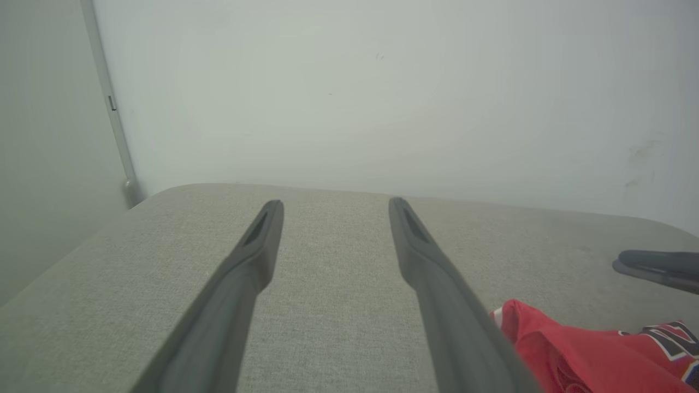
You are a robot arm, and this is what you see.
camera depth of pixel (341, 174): 28.6 in
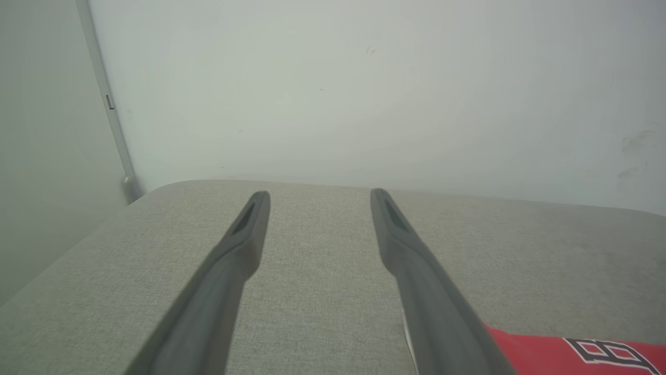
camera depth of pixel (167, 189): 18.9 in
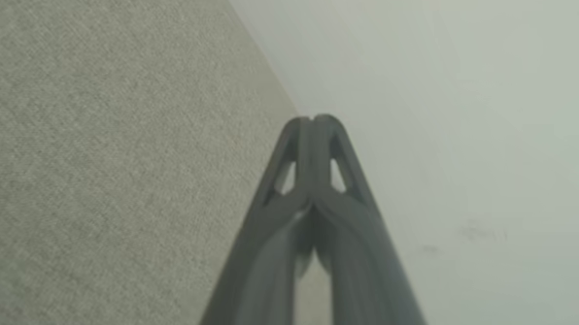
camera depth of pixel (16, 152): 7.2 in
